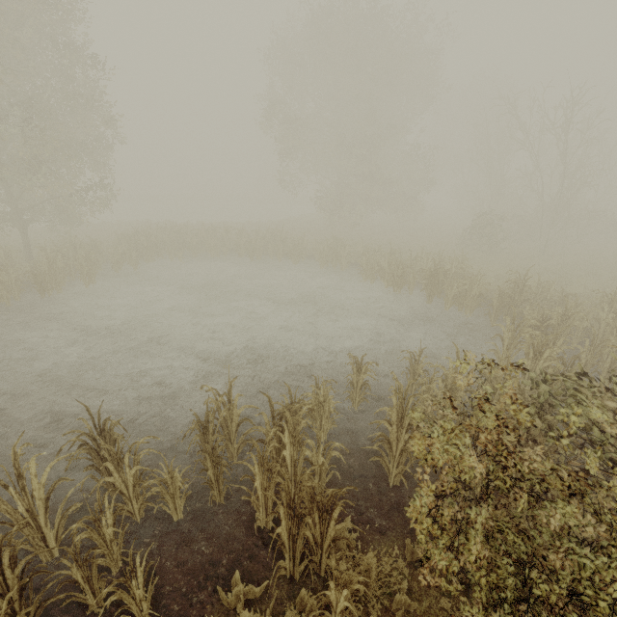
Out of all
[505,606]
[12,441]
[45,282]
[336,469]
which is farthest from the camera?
[45,282]

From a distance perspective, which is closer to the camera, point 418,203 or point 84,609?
point 84,609

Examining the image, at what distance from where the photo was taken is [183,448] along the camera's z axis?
6262 mm

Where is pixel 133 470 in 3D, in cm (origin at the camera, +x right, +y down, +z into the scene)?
(-248, 230, 438)

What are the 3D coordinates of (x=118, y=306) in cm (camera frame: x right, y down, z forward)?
(-796, -10, 1290)

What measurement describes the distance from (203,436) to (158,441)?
1.78m

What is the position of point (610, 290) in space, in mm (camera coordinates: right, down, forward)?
(14940, -882, 15250)

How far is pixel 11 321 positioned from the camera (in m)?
11.3

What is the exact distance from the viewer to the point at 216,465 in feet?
16.0

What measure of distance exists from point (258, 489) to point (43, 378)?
24.7 feet

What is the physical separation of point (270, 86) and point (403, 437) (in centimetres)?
3152

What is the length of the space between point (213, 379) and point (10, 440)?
4197 millimetres

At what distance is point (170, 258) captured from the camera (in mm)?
19281

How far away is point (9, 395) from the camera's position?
25.0 feet

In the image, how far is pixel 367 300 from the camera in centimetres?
1429

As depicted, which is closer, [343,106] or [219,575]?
[219,575]

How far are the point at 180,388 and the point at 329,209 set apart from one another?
2152cm

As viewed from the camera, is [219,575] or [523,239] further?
[523,239]

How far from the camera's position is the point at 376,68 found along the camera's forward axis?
24.7m

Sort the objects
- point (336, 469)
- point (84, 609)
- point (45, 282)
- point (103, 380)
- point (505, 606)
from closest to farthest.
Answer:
point (505, 606) < point (84, 609) < point (336, 469) < point (103, 380) < point (45, 282)

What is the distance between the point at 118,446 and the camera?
4270 mm

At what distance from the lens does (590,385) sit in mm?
4566
